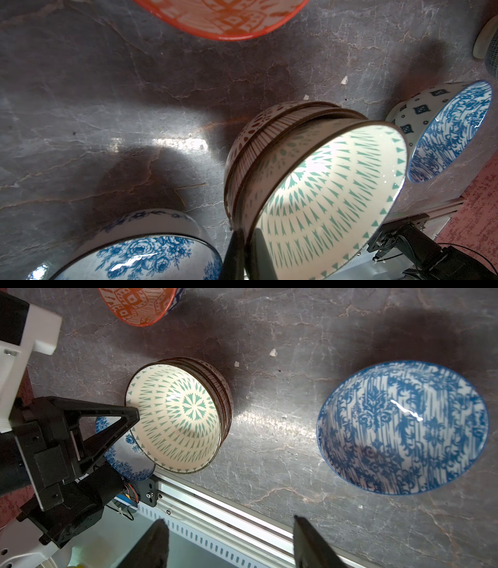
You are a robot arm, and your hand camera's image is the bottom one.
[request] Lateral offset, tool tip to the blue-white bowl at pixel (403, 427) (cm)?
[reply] right: 17.7
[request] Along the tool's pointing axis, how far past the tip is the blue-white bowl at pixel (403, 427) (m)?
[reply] 0.124
